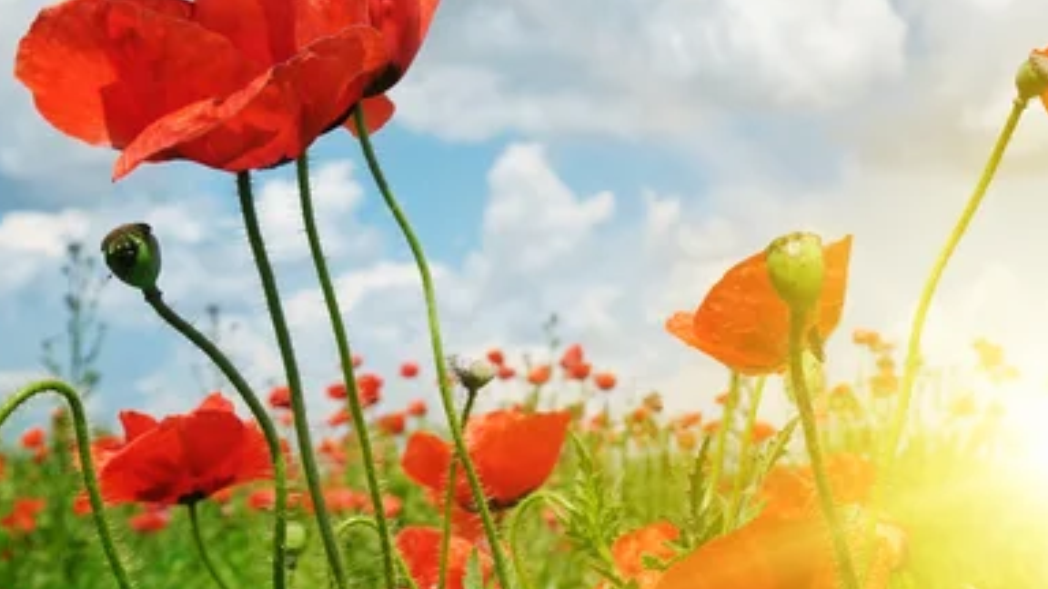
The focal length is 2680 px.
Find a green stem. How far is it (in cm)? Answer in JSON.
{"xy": [451, 404], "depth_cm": 53.7}
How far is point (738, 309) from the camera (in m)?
0.485
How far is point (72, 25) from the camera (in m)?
0.490
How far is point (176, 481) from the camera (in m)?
0.621
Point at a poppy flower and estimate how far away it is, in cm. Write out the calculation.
Position in the image: (236, 58)
Edges: (34, 96), (432, 14)
Size in pixels = √((432 - 34)² + (96 - 14)²) = 406 px
Physical size ≈ 7.4 cm
Distance from the camera = focal length · physical size / size in pixels = 2680 · 7.4 / 406 = 48.8 cm
